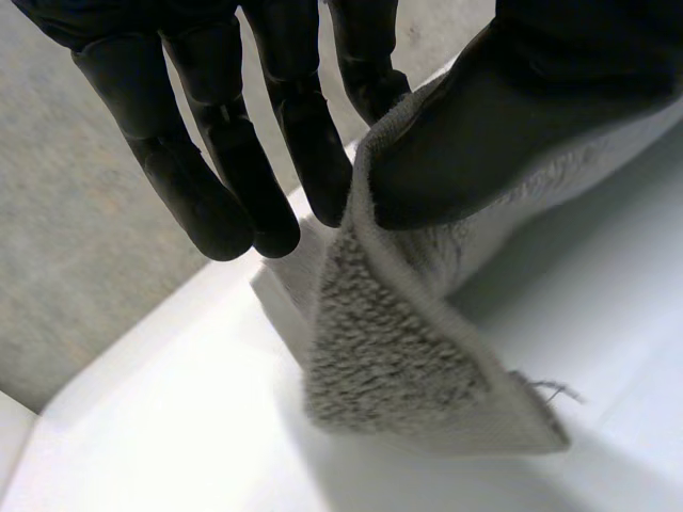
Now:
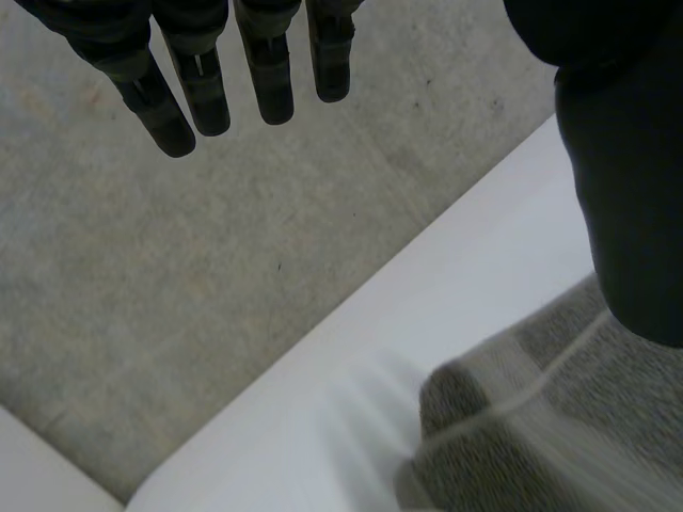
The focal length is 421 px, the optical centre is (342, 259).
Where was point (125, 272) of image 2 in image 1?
[24, 181]
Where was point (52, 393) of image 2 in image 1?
out of view
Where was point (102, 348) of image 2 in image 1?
[3, 260]
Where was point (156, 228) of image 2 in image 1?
[57, 135]
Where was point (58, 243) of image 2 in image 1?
out of view
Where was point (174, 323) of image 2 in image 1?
[83, 236]
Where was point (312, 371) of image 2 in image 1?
[224, 279]
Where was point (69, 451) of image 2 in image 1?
out of view
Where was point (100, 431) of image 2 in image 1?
[7, 344]
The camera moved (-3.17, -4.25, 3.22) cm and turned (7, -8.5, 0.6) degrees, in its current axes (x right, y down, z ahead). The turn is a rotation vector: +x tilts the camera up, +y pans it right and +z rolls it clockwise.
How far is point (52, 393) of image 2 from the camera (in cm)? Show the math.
In image 1: out of view, so can't triangulate
Depth by eye: about 51.5 cm
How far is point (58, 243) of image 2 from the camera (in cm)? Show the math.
In image 1: out of view, so can't triangulate
Depth by eye: about 50.0 cm
